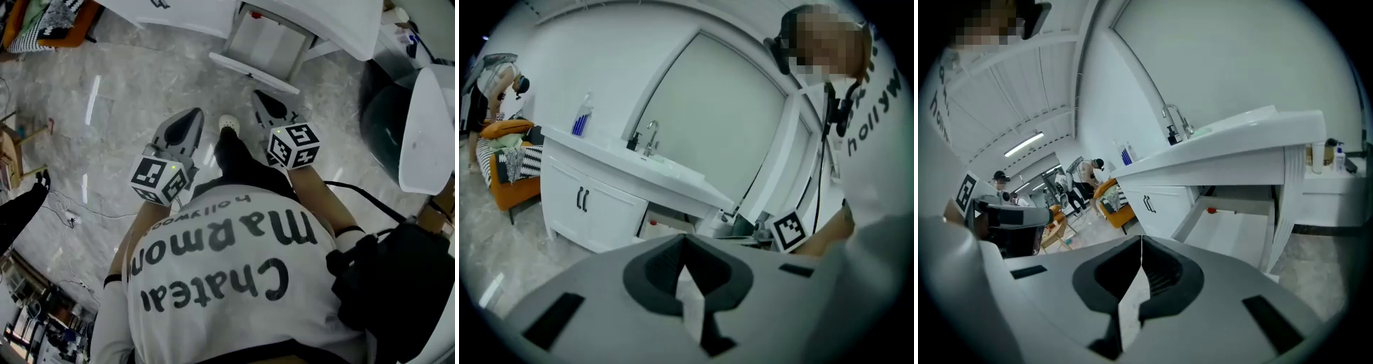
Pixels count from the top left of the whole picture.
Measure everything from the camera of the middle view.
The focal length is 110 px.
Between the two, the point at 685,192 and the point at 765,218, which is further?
the point at 765,218

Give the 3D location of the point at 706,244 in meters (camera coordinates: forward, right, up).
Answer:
(0.084, 0.019, -0.053)

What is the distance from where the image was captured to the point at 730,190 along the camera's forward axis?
1.302 m

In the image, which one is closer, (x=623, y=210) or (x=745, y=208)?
(x=623, y=210)

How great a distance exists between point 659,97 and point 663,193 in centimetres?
98.7

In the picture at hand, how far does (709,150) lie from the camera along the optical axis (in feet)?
3.626

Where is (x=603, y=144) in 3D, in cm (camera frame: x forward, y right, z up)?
(52.0, -47.7, 22.8)

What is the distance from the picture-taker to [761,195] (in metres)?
1.174

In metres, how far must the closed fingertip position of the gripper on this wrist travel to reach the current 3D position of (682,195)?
0.357

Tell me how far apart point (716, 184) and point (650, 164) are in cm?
81.6

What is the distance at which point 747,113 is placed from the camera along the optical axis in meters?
1.044

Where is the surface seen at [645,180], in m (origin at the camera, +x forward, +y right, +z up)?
(0.423, -0.164, 0.007)

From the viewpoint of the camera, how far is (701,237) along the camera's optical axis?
0.317 ft

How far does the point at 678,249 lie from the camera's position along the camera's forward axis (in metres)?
0.092

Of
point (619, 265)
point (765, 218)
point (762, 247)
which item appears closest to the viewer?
point (619, 265)

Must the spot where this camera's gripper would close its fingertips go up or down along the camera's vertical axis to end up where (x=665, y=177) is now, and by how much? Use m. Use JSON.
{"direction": "up", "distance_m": 0.070}

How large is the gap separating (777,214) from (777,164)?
1.118 m

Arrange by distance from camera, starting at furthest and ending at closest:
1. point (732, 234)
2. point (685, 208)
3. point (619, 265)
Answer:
1. point (732, 234)
2. point (685, 208)
3. point (619, 265)

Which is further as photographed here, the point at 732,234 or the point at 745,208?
the point at 745,208

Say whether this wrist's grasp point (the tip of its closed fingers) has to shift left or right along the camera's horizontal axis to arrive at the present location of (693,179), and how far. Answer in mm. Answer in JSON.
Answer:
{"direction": "right", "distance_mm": 57}

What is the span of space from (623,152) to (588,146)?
10.20 inches

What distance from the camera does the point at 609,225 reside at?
1.492ft

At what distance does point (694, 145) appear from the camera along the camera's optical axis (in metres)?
1.063

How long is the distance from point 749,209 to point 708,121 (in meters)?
1.164

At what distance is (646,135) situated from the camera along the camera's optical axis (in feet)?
3.131

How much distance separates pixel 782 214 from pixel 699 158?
1.015 m

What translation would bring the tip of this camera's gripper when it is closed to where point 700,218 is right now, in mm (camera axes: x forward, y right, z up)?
(440, 74, -138)
